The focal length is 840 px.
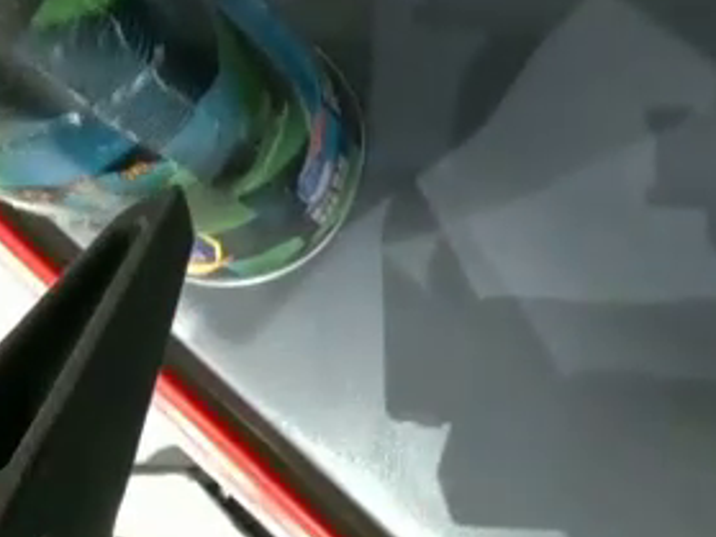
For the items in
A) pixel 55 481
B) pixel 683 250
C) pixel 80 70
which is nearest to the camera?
pixel 55 481

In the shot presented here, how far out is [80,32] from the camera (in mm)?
120

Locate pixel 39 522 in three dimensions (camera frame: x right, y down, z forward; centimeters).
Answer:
(-2.8, 2.3, 8.0)

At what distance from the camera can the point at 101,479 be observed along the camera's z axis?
0.311 feet

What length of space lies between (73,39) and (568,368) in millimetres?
140

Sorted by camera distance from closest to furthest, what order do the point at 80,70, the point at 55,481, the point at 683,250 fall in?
the point at 55,481
the point at 80,70
the point at 683,250

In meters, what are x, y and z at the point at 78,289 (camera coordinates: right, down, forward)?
(-0.032, 0.002, 0.101)

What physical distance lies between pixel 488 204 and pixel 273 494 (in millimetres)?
93

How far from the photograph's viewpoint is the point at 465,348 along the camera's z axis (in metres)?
0.215

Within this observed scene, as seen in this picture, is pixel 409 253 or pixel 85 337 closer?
pixel 85 337

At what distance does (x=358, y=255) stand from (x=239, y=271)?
0.031 m

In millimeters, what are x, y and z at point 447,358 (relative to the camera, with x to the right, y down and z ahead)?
(24, 23, 215)

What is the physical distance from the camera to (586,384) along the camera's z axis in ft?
0.679

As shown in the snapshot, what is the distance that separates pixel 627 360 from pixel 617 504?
35 millimetres

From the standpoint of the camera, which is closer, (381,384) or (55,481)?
(55,481)

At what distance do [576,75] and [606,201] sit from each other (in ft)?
0.118

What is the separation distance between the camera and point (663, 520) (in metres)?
0.198

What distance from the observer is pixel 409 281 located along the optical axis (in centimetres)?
22.1

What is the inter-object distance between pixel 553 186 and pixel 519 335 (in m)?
0.040

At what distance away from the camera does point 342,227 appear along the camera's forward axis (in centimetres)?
22.7

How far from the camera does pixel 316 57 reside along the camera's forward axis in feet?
0.682

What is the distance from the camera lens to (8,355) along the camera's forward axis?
0.300 ft
